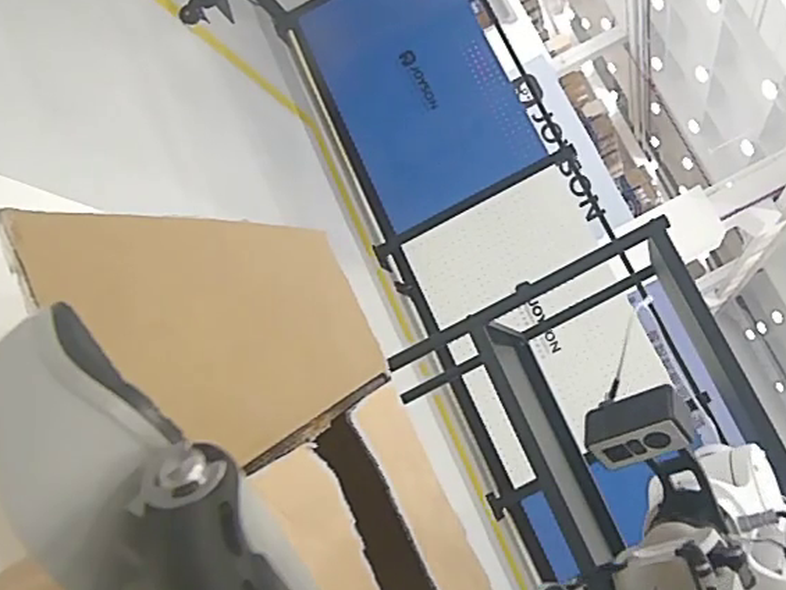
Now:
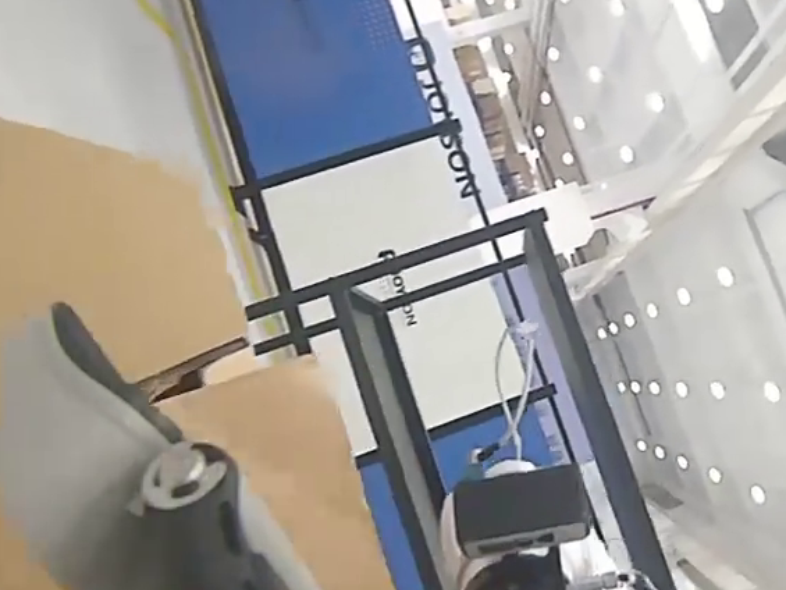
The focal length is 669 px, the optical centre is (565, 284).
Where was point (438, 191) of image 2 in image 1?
[565, 218]
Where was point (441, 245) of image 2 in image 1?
[571, 267]
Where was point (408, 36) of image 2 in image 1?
[513, 76]
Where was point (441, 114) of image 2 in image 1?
[555, 144]
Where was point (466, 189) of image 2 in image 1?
[591, 212]
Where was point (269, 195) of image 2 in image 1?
[409, 248]
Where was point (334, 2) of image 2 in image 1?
[440, 57]
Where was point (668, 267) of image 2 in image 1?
out of view
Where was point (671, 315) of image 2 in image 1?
out of view
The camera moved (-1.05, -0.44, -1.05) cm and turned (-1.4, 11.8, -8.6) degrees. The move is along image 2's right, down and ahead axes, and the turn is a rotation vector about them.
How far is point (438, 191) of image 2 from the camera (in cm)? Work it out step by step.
Same point in image 1: (565, 218)
Lens distortion: small
Without the rotation = (565, 218) rotated by (1.4, -11.8, 8.6) degrees = (437, 190)
Parallax in x = 437 - 438 = -1 px, too small to triangulate
Depth by eye ~ 336.6 cm
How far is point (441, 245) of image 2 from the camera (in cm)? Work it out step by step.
Same point in image 1: (571, 267)
Lens distortion: small
Without the rotation = (571, 267) rotated by (1.4, -11.8, 8.6) degrees = (436, 241)
Parallax in x = 436 - 441 = -5 px, too small to triangulate
Depth by eye ~ 107.0 cm
